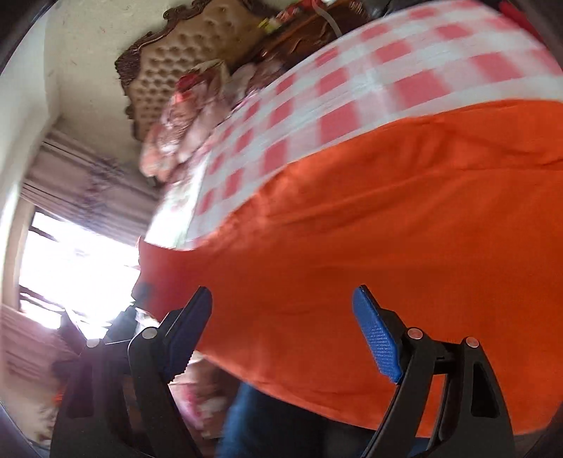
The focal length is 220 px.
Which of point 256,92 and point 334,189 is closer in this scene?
point 334,189

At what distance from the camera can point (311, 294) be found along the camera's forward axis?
0.610 feet

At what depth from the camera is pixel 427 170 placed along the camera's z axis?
0.132 meters

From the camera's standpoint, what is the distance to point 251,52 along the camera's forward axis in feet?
3.549

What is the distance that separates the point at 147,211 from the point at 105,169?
33.63 inches

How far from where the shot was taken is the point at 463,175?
0.355ft

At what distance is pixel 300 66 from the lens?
37.7 cm

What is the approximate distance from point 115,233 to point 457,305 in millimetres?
2980

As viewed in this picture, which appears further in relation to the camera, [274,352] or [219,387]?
[219,387]

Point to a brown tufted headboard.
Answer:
(176, 60)

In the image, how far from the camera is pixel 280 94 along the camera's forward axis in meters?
0.387

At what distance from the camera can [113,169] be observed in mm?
2057

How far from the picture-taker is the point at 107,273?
2.059 meters

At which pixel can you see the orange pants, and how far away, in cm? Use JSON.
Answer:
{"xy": [387, 229], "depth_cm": 14.8}

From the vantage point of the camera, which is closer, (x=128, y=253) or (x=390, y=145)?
(x=390, y=145)

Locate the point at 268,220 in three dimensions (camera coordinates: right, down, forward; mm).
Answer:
(-17, -15, 247)

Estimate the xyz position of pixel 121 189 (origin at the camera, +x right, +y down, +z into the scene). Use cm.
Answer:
(-205.2, -56.4, 214.9)

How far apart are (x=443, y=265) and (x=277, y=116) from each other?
36.3 cm

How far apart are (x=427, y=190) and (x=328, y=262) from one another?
0.101 metres
